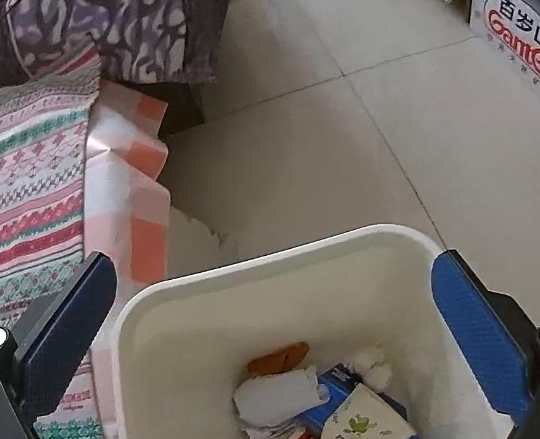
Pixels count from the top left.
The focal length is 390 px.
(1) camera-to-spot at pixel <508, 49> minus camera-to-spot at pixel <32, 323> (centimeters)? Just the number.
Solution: 52.2
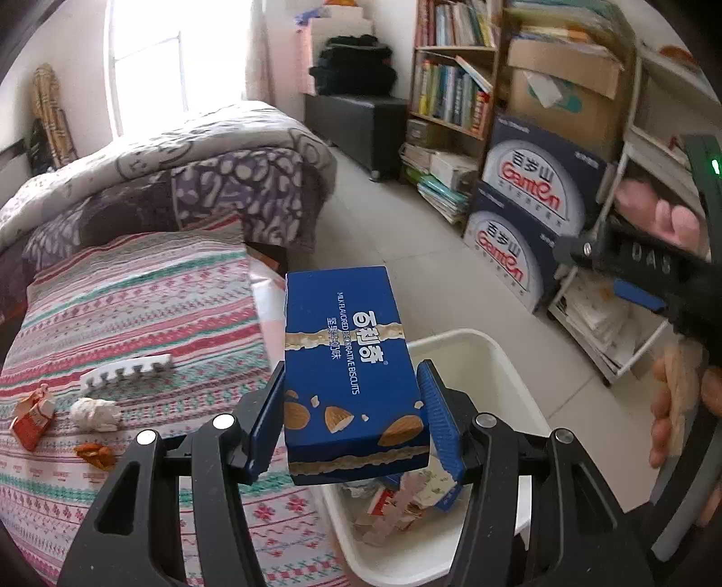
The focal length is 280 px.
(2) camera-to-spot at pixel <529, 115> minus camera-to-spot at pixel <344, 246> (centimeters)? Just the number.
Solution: -35.1
